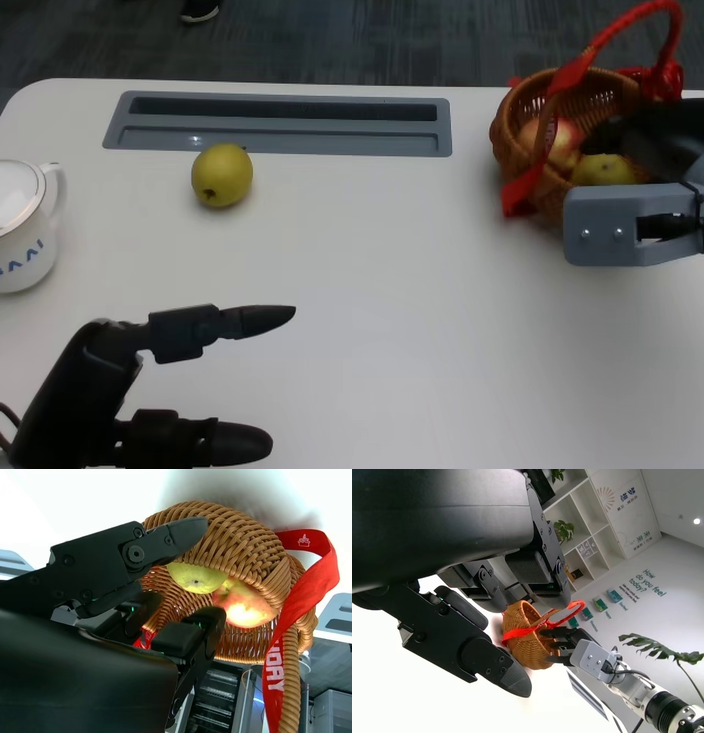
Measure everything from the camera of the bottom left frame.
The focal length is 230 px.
Has the point at column 157, row 474 got more than 20 inches of space between it and the camera?
No.
How long would a straight line from the point at column 75, row 511 to the point at column 285, row 473 be? (in inches)
8.9 inches.
What depth does the camera see the point at column 75, row 511 at? (in inches)
10.6 inches.
Compare the depth of the point at column 285, row 473 and the point at column 42, row 543; which is closer to the camera?
The point at column 285, row 473.
20 inches — is the point at column 340, row 538 closer than that to the camera?
Yes.
What distance is the point at column 192, row 484 from the camera at? (in inches)
7.9 inches.
Work out how far the point at column 296, row 499 is from the camera's viewpoint. (in inches)
7.3 inches.
